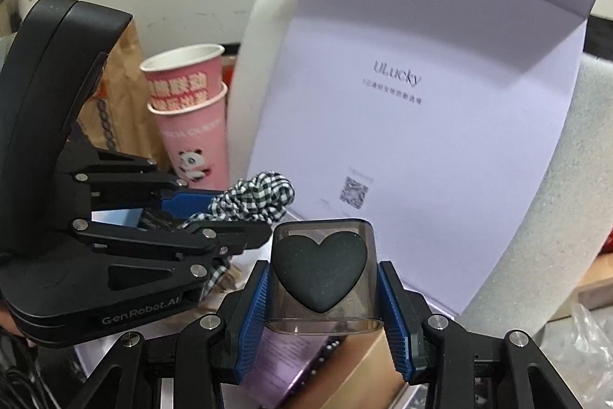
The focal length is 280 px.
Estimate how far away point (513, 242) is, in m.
0.147
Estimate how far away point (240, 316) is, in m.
0.080
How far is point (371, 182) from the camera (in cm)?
19.5
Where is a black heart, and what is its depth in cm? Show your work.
Location: (316, 273)
Edges: (277, 276), (363, 270)
Size in the image = √((363 − 277)² + (276 − 270)²) = 86 px
Actual size ≈ 3.2 cm
Distance from the camera = focal length × actual size / size in the image = 280 × 3.2 / 86 = 10.4 cm
